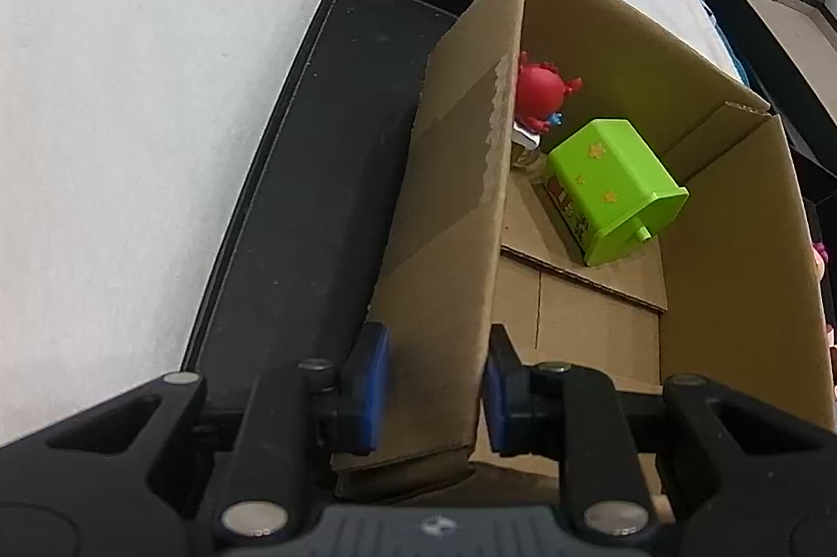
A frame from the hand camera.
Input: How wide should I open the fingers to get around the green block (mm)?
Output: about 50 mm
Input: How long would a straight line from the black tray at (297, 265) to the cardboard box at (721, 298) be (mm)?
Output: about 182 mm
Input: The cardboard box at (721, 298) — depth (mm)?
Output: about 252 mm
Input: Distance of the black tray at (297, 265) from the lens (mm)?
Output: about 234 mm
